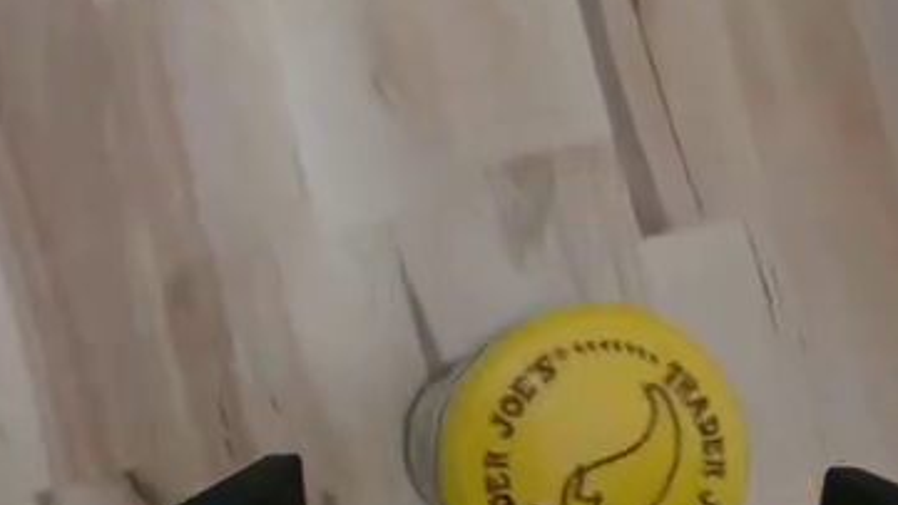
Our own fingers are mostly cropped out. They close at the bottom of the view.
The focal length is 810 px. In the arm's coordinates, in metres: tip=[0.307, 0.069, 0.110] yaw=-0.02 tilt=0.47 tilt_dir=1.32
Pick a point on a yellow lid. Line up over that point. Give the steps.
Yellow lid: pixel (595, 431)
Spot straight below the gripper: (554, 491)
Error right in the image ≈ 0.006 m
Error up in the image ≈ 0.008 m
Image right, in the arm's axes = (cos(yaw), sin(yaw)) = (cos(-0.02), sin(-0.02)) = (1.000, -0.020)
Image up, in the arm's axes = (-sin(yaw), cos(yaw)) = (0.020, 1.000)
Move = error right × image right + error up × image up = 0.006 × (1.000, -0.020) + 0.008 × (0.020, 1.000) = (0.006, 0.008) m
New position = tip + move = (0.307, 0.069) + (0.006, 0.008) = (0.313, 0.077) m
Distance to move = √(0.006² + 0.008²) = 0.010 m
Lined up already (within 0.02 m)? 0.010 < 0.02, so yes
